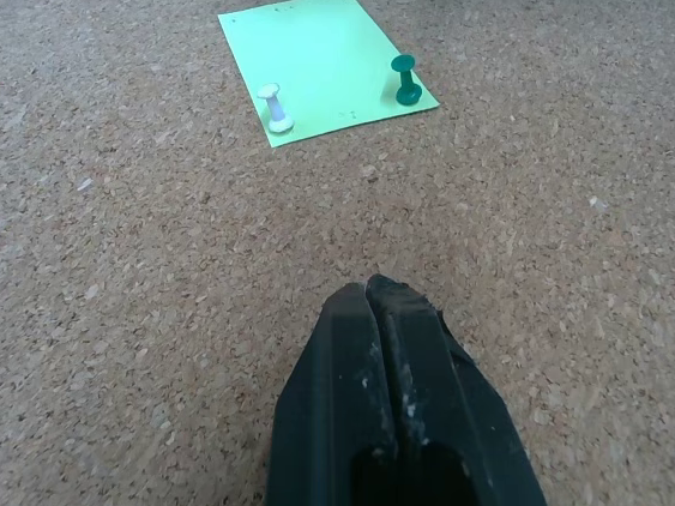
### Please tell me the depth of the surface at 224,203 as seen from the camera. In cm, please. No need to be exact.
12 cm

### is the surface at 294,158 closer than 6 cm to the camera
No

### is the surface at 348,80 more distant from the lens than the surface at 318,233
Yes

